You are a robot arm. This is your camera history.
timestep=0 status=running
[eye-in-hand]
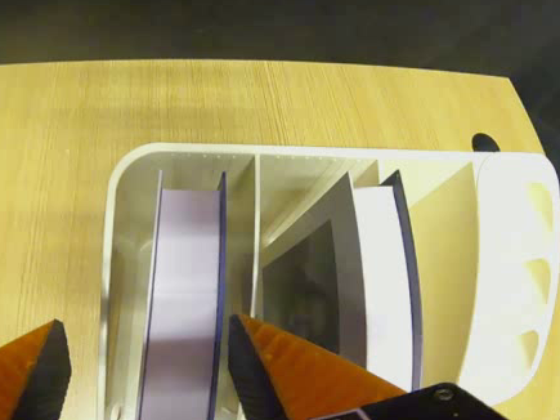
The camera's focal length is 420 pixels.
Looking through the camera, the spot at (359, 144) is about 49.1 centimeters away.
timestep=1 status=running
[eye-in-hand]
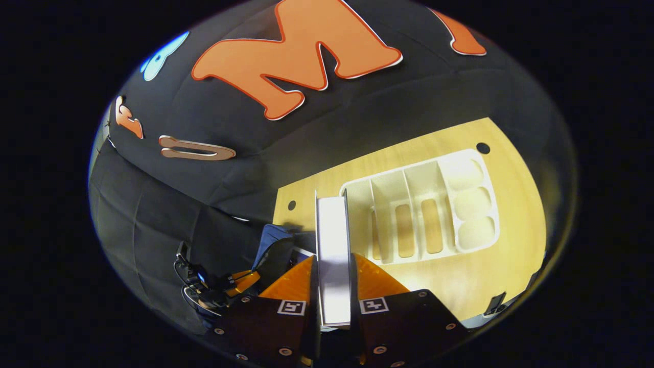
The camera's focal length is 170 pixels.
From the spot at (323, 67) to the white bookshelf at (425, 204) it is 47.1 centimeters.
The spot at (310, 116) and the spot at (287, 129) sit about 8.3 centimeters from each other.
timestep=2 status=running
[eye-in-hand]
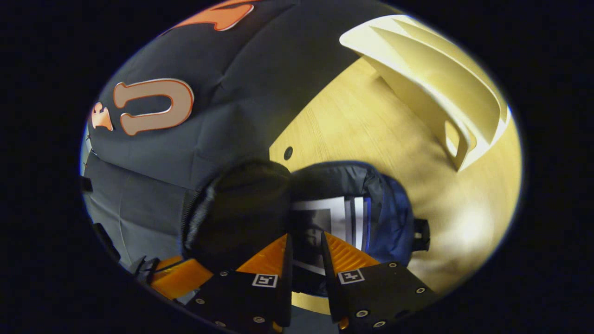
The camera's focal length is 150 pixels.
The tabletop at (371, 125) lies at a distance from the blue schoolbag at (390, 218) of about 21.0 centimeters.
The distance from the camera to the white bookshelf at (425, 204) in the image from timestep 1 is 41.9 centimeters.
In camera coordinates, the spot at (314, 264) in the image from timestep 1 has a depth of 12.9 centimeters.
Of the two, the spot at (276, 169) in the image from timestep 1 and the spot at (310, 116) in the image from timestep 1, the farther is the spot at (276, 169) in the image from timestep 1.
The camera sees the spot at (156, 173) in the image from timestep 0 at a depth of 24.3 centimeters.
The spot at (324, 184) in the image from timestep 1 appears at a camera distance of 71.7 centimeters.
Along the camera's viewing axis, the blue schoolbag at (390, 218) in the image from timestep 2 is 17.4 centimeters out.
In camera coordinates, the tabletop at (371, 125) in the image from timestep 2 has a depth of 27.2 centimeters.
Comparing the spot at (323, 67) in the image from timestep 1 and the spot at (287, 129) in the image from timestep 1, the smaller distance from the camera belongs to the spot at (323, 67) in the image from timestep 1.
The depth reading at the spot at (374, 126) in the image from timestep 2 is 26.5 centimeters.
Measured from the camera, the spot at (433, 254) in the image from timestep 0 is 33.9 centimeters away.
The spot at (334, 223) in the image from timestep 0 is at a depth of 22.0 centimeters.
